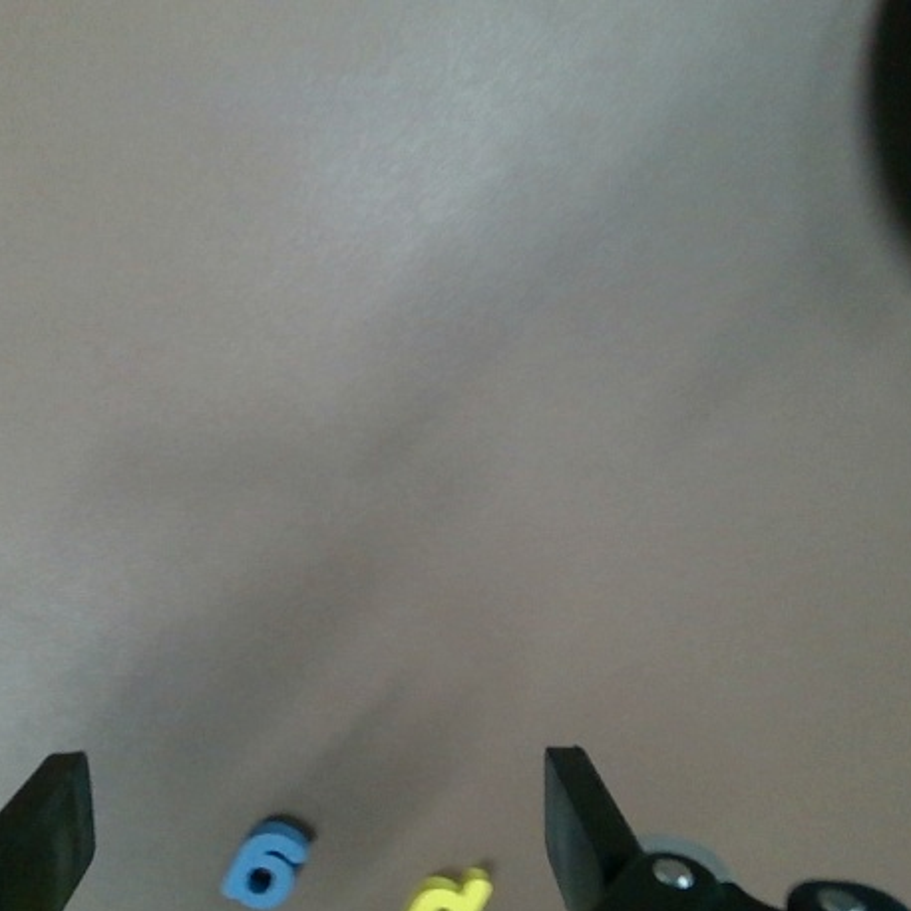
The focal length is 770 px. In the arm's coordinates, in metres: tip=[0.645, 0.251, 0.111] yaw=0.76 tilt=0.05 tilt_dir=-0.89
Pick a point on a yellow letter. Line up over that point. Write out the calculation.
Yellow letter: at (446, 906)
Where the gripper would land: (338, 596)
Error right in the picture ≈ 0.038 m
Error up in the picture ≈ -0.121 m
Picture right, in the arm's axes = (cos(yaw), sin(yaw)) = (cos(0.76), sin(0.76)) = (0.725, 0.689)
Picture up, in the arm's axes = (-sin(yaw), cos(yaw)) = (-0.689, 0.725)
Move = error right × picture right + error up × picture up = 0.038 × (0.725, 0.689) + (-0.121) × (-0.689, 0.725) = (0.111, -0.062) m
New position = tip + move = (0.645, 0.251) + (0.111, -0.062) = (0.756, 0.189) m
Distance to move = √(0.111² + (-0.062)²) = 0.127 m
Lined up before the move (within 0.02 m)? 0.127 ≥ 0.02, so no
